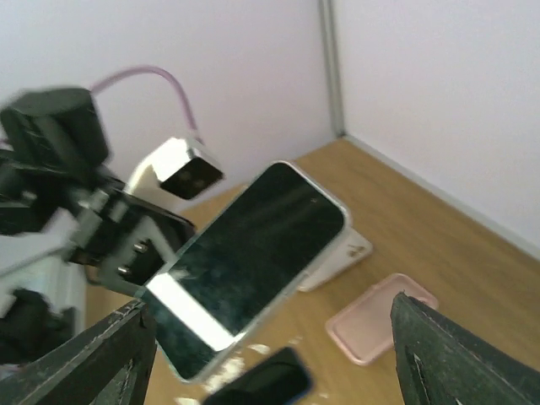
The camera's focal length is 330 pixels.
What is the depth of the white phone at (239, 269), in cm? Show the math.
Real size ≈ 7.2 cm
Endpoints: (202, 231), (275, 306)
Size in pixels = sqrt((275 - 202)^2 + (306 - 231)^2) = 105 px
Depth = focal length * real size / size in pixels = 330 * 7.2 / 105 = 22.6 cm
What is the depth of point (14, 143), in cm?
27.2
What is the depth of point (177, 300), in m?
0.219
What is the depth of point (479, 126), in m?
0.525
